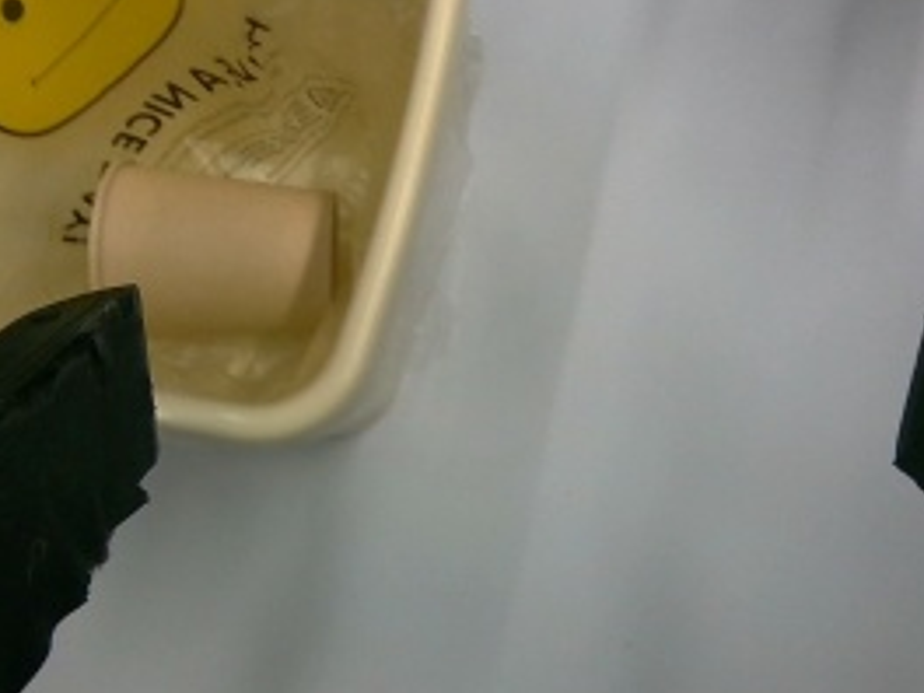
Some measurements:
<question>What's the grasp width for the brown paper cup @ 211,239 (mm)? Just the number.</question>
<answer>57</answer>
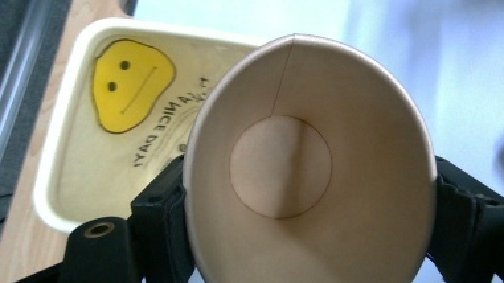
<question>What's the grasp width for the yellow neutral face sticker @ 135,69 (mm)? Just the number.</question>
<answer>64</answer>
